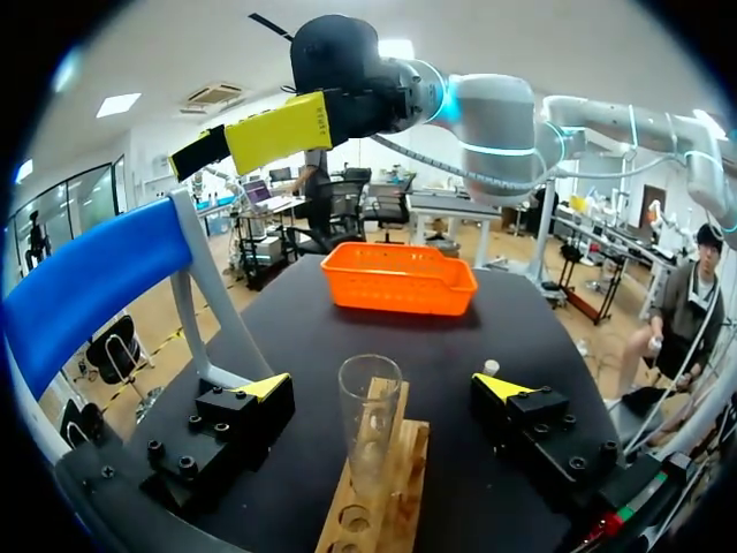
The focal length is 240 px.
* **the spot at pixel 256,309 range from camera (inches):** 18.5
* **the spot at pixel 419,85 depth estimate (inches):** 7.0
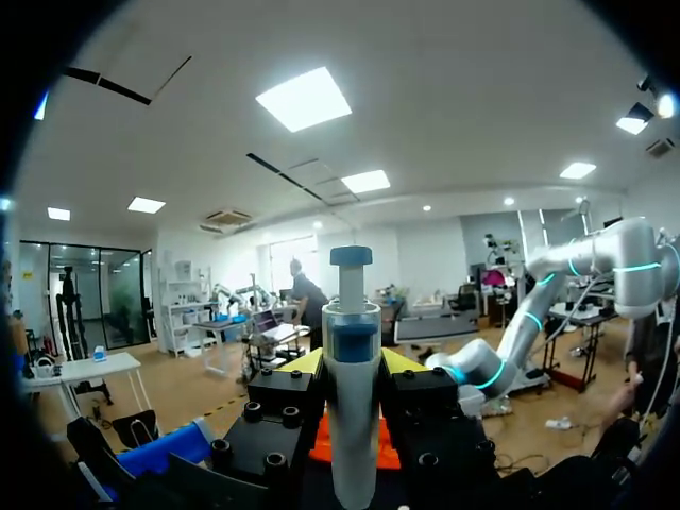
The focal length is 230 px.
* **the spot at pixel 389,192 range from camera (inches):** 144.4
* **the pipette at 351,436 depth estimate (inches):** 3.1
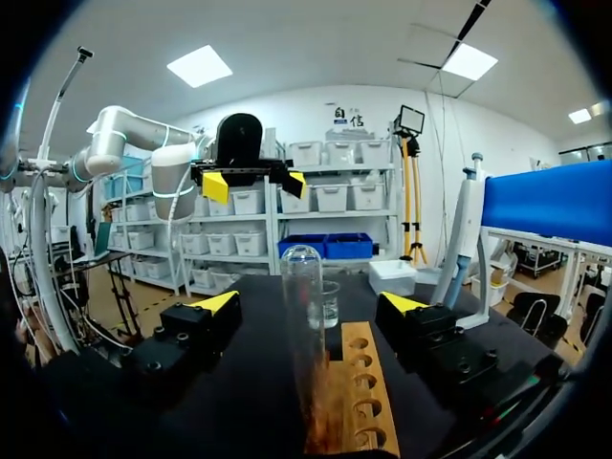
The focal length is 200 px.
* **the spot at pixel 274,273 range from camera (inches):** 73.9
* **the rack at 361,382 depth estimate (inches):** 5.2
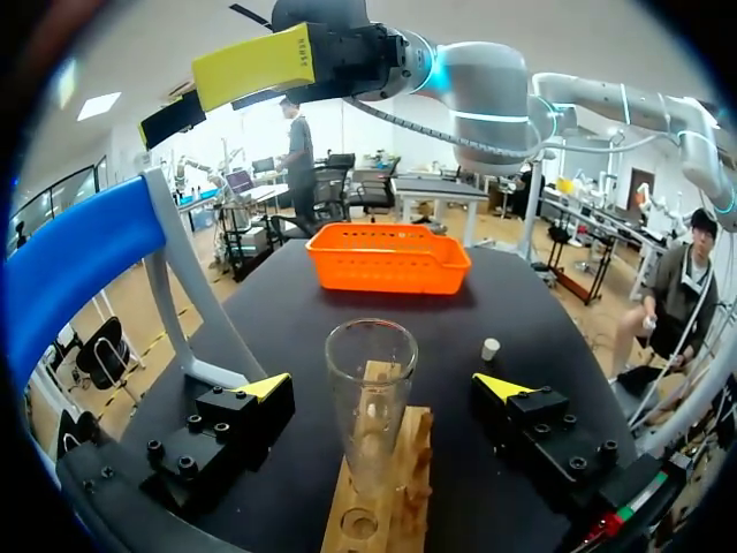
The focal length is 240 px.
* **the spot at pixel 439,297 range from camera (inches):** 17.3
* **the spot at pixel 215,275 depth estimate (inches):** 83.7
